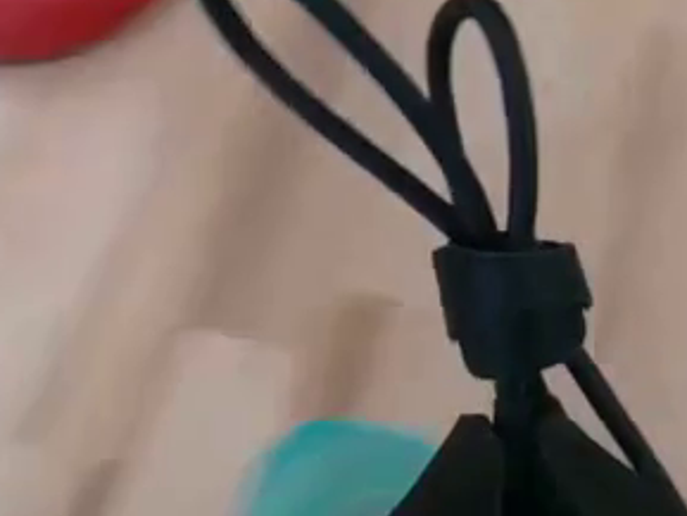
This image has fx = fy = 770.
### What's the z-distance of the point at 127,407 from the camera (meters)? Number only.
0.254

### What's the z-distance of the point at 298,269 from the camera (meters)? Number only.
0.268

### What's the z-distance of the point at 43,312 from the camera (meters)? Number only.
0.272

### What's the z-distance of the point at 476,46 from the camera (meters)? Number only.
0.297

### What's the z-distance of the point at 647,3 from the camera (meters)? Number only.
0.298

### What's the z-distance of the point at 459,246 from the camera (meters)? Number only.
0.106

